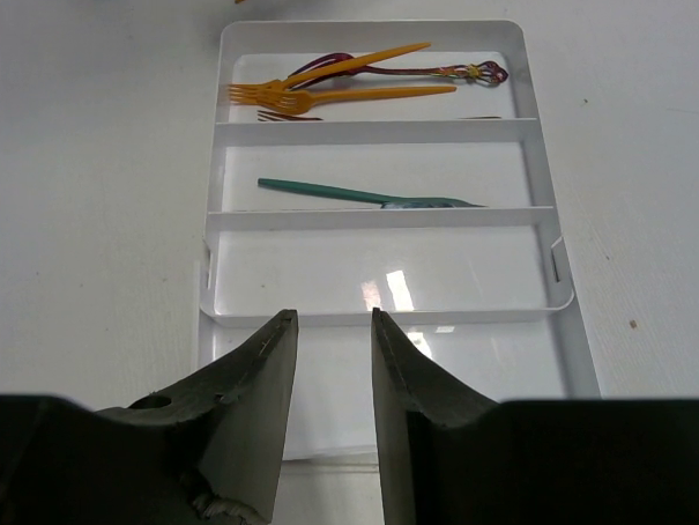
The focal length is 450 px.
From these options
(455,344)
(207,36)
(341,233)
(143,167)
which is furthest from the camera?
(207,36)

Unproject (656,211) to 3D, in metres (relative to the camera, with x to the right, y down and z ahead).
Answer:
(0.260, -0.044, 0.378)

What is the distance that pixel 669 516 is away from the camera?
2.9cm

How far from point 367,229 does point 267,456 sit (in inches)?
10.97

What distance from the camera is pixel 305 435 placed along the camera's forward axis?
316 millimetres

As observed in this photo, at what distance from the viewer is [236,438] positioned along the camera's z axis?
0.07m

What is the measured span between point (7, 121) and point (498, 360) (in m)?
0.47

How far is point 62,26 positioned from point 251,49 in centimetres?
19.2

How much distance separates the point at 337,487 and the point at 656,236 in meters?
0.32

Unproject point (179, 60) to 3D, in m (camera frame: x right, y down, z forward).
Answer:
(-0.160, -0.190, 0.429)

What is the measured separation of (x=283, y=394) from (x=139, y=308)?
10.56 inches

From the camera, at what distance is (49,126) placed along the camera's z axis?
1.327ft

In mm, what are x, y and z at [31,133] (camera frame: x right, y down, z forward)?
(-282, -114, 402)

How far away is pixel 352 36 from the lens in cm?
41.2

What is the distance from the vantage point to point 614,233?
37.2 cm

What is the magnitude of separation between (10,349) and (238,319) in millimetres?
176

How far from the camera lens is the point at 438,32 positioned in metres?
0.41

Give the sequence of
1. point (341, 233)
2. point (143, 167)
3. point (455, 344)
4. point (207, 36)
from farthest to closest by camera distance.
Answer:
point (207, 36)
point (143, 167)
point (341, 233)
point (455, 344)

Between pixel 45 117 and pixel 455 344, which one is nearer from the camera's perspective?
pixel 455 344

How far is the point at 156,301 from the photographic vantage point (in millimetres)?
351

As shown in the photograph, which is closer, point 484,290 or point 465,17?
point 484,290

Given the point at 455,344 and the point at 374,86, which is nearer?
the point at 455,344

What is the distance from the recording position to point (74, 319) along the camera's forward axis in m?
0.34
